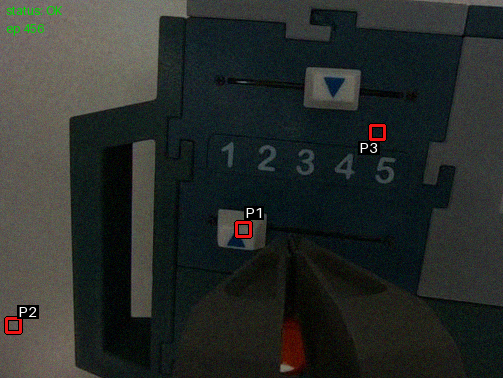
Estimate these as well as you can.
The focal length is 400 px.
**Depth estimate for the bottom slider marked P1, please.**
5.9 inches

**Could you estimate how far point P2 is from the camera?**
11.8 inches

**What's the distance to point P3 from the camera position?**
5.7 inches

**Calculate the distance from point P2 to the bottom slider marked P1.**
9.5 inches

